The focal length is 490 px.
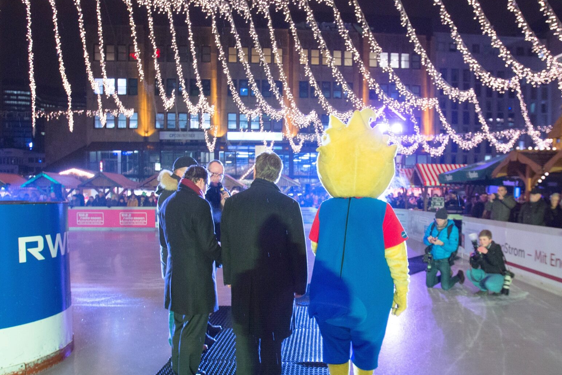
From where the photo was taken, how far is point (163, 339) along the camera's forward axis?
17.3ft

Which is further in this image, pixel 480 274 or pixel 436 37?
pixel 436 37

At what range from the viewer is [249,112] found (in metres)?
38.8

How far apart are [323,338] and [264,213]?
0.94 m

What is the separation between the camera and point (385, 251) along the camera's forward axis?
334 cm

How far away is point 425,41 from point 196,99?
71.0 feet

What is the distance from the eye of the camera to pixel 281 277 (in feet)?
11.2

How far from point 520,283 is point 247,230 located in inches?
281

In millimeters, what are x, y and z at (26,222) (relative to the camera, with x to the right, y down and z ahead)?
(-2134, 300, 4257)

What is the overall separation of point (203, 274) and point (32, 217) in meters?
1.75

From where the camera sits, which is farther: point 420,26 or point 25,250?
point 420,26

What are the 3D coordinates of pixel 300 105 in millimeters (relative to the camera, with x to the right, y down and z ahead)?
(1662, -6602, 40392)

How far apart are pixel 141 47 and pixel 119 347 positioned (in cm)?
3784

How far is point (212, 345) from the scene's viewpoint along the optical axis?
4.99 metres

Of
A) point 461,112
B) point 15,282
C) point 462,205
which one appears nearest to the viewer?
point 15,282

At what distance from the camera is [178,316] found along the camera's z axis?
11.8ft

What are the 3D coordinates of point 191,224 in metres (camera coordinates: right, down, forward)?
(-0.64, 0.27, 3.59)

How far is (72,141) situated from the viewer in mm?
40116

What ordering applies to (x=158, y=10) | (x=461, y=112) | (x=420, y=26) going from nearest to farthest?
(x=158, y=10), (x=420, y=26), (x=461, y=112)

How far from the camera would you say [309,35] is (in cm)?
4054

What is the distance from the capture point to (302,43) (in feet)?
133

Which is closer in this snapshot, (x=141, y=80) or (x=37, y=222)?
(x=37, y=222)

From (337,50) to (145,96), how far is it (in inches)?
624
